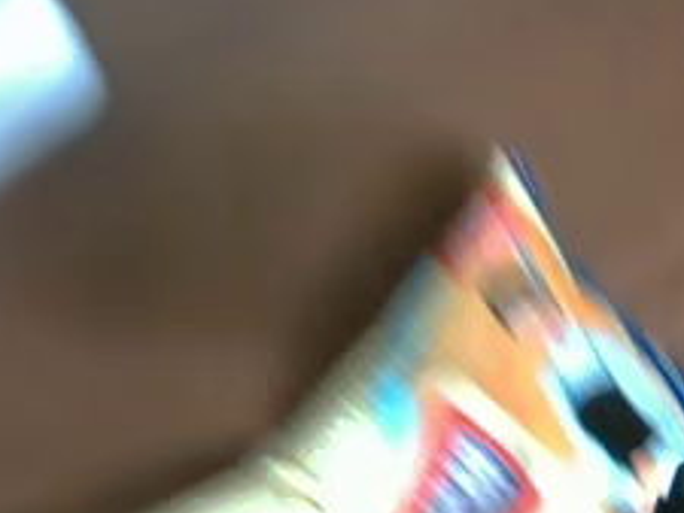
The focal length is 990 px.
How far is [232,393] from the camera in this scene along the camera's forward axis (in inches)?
13.30

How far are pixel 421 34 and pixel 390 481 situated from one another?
0.187 m

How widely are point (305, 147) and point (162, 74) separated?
6.5 centimetres

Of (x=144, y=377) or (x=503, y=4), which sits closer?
(x=144, y=377)

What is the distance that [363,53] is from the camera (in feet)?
1.265

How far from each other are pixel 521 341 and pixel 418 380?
32 millimetres

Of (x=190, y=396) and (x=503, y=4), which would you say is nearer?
(x=190, y=396)

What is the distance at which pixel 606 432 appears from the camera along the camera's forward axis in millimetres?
281

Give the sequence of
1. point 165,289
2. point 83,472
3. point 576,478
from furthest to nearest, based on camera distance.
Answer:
point 165,289
point 83,472
point 576,478

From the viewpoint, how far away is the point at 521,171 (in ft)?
1.206

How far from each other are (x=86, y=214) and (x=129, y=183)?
0.019m

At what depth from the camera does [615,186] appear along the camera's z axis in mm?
367

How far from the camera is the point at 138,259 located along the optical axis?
0.354 m

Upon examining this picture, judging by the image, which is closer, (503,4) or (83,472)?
(83,472)

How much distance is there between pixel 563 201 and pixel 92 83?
0.608 feet

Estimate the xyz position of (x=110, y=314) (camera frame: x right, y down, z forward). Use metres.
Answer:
(-0.082, 0.020, 0.346)

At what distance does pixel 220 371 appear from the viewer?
13.39 inches

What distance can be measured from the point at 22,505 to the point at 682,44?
296mm

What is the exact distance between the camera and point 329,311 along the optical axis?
348 mm

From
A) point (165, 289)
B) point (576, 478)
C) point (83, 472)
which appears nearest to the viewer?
point (576, 478)

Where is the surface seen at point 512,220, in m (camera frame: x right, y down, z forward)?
(0.050, -0.011, 0.299)

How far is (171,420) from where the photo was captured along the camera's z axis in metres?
0.334

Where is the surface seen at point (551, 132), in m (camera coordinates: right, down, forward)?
(0.078, -0.047, 0.375)
